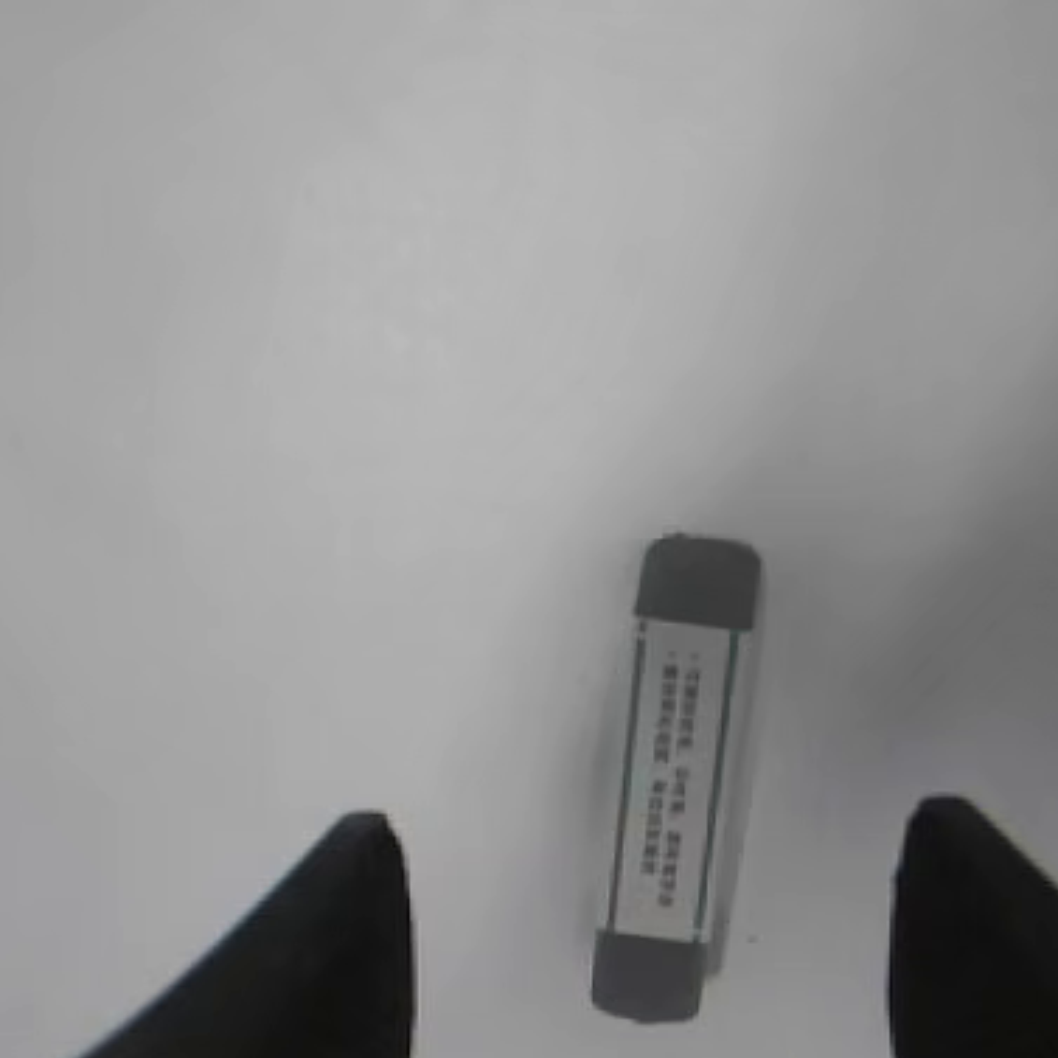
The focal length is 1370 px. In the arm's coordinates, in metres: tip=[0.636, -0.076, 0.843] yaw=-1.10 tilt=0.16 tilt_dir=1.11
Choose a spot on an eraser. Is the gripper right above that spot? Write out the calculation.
Eraser: pixel (683, 773)
Going straight down, the gripper lands at: (690, 683)
Gap right in the image: about -0.001 m
Gap up in the image: about -0.012 m
Image right, in the arm's axes = (cos(yaw), sin(yaw)) = (cos(-1.10), sin(-1.10)) = (0.454, -0.891)
Image up, in the arm's axes = (-sin(yaw), cos(yaw)) = (0.891, 0.454)
Move = gap right * image right + gap up * image up = -0.001 * (0.454, -0.891) + (-0.012) * (0.891, 0.454) = (-0.011, -0.005) m
New position = tip + move = (0.636, -0.076) + (-0.011, -0.005) = (0.625, -0.081) m
Distance to move = sqrt((-0.011)^2 + (-0.005)^2) = 0.012 m
Lined up (within 0.02 m)? 0.012 < 0.02, so yes
